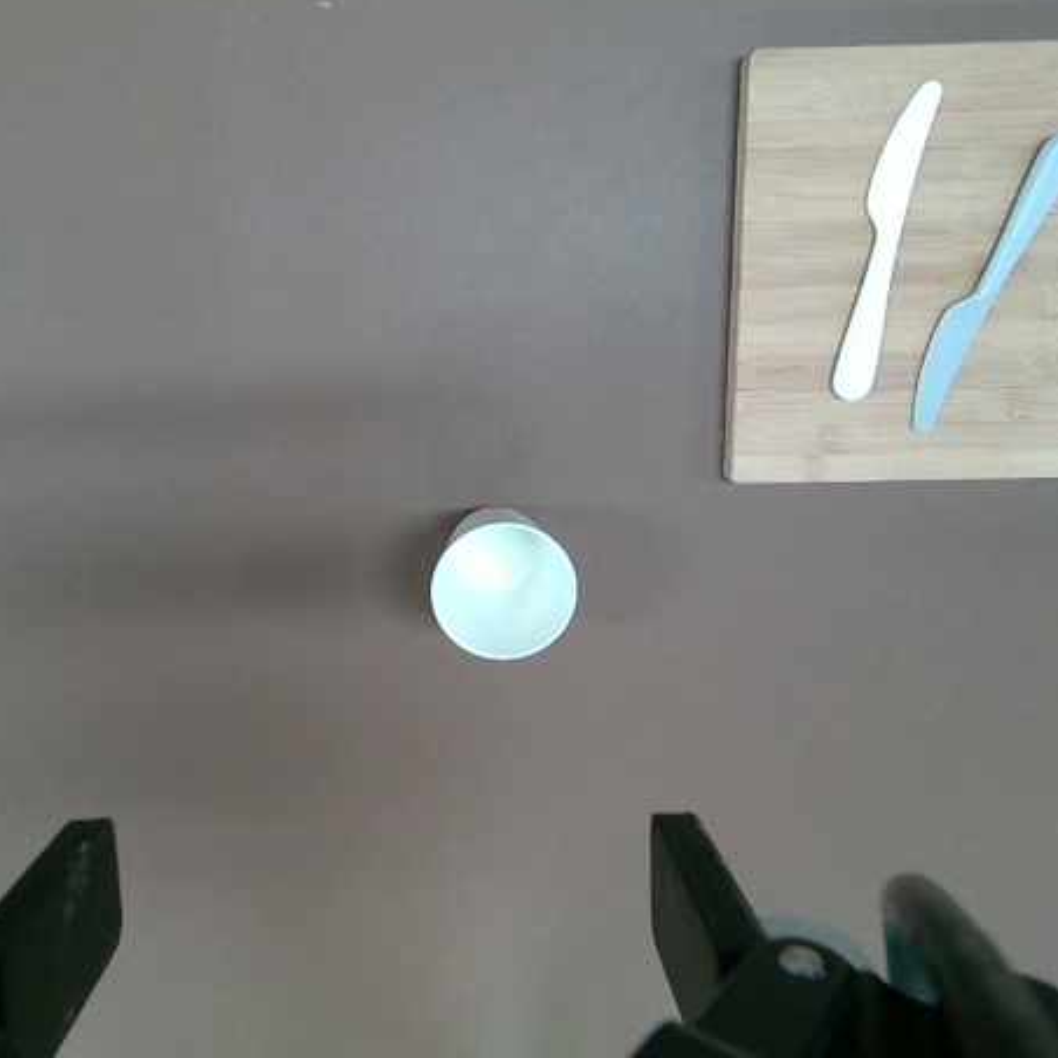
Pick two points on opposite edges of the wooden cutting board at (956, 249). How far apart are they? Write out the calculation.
Actual size ~ 23.8 cm
Endpoints: (956, 45), (956, 476)
Apparent size = 476 - 45 = 431 px
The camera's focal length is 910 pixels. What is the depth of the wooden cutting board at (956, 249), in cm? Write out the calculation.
Distance = focal length * actual size / apparent size = 910 * 23.8 / 431 = 50.3 cm
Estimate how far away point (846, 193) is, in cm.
50.0
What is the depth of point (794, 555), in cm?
56.1
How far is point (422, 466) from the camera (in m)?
0.549
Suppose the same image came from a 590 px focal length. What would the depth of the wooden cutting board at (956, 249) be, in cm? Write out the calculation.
Distance = focal length * actual size / apparent size = 590 * 23.8 / 431 = 32.6 cm
